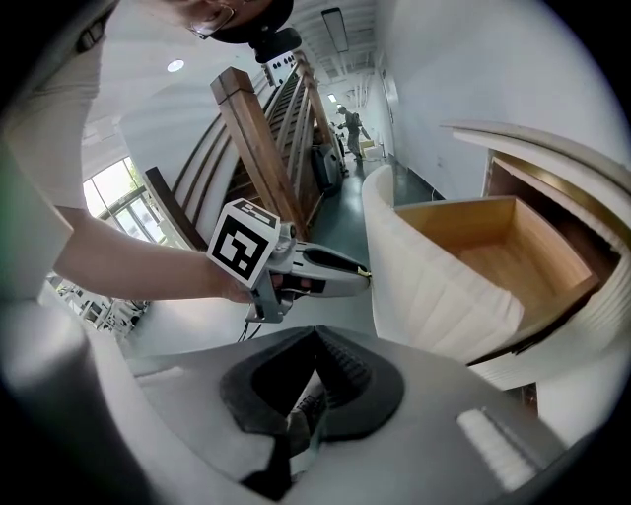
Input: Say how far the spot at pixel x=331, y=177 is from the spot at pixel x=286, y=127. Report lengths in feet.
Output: 3.8 ft
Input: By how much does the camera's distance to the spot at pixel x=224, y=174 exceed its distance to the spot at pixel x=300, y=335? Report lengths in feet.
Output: 6.1 ft
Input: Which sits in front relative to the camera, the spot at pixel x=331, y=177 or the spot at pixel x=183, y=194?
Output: The spot at pixel x=183, y=194
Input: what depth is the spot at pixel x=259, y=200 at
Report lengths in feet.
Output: 5.3 ft
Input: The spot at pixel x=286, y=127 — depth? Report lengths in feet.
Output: 3.3 ft
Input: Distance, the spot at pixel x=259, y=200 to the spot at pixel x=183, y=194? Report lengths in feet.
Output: 3.3 ft
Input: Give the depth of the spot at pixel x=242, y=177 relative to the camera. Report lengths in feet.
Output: 6.4 ft
